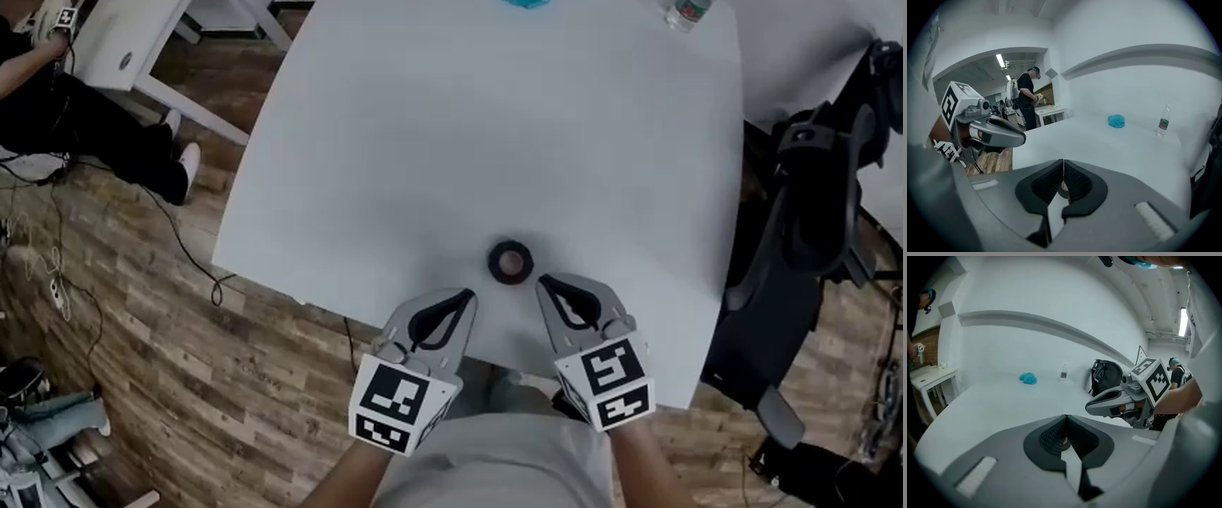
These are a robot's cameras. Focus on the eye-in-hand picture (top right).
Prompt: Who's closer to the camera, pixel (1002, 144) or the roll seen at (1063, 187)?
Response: Pixel (1002, 144).

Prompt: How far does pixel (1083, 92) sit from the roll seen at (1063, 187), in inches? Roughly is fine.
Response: 55 in.

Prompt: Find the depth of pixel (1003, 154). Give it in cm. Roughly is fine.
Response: 143 cm.

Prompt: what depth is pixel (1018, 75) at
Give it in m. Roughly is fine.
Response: 4.81 m.

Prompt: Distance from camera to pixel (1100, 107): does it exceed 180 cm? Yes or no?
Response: No.

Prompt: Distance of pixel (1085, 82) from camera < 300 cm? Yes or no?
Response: Yes.

